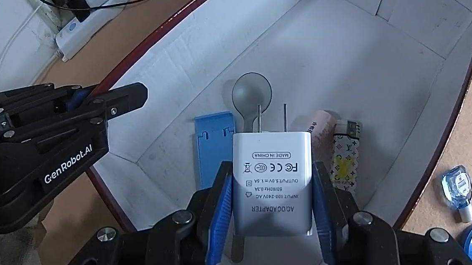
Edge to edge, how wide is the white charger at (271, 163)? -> 3.3 centimeters.
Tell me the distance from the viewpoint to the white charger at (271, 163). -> 10.7 centimeters.
